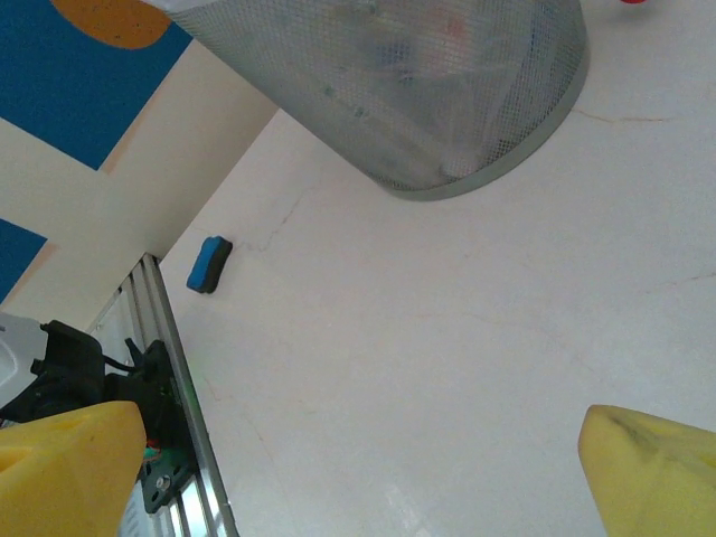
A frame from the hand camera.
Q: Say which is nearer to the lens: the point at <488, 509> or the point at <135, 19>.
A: Looks like the point at <488, 509>.
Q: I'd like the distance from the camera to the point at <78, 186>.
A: Roughly 60.9 cm from the viewpoint.
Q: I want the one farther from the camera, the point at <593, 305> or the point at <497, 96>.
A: The point at <497, 96> sits farther back.
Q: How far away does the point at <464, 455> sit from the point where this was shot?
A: Depth: 26.1 cm.
